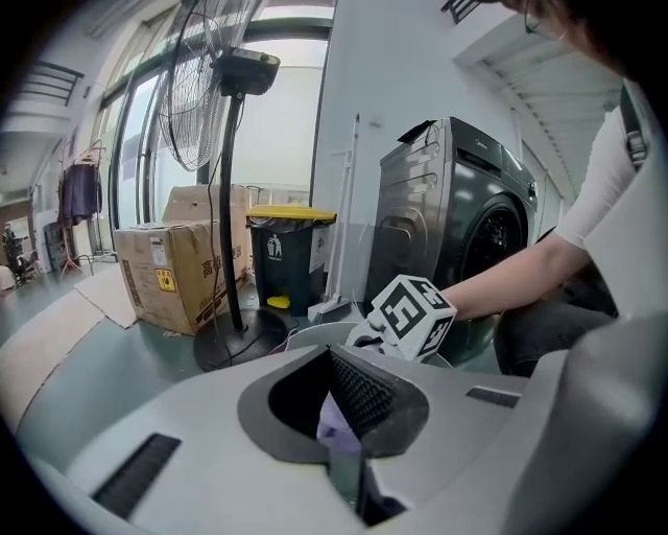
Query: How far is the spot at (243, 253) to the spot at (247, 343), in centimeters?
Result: Around 65.9 cm.
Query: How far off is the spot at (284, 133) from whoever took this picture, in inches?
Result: Somewhere near 39.0 in.
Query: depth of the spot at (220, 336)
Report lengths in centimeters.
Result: The camera is 54.6 cm from the spot at (220, 336).
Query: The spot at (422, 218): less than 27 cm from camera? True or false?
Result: False
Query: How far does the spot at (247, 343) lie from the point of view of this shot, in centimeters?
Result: Roughly 54.5 cm.
